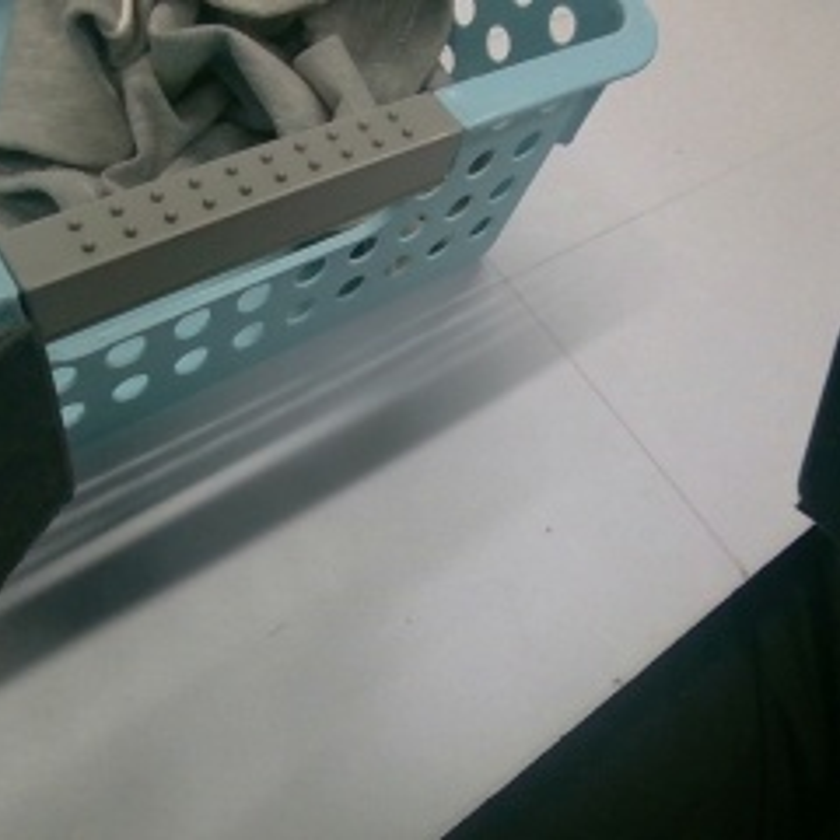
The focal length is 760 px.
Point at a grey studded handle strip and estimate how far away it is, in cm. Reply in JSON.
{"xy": [134, 246], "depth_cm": 10.7}
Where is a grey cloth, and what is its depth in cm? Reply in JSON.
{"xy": [148, 85], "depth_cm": 19.0}
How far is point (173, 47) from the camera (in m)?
0.18
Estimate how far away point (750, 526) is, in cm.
20.7
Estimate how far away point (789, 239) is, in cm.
26.3
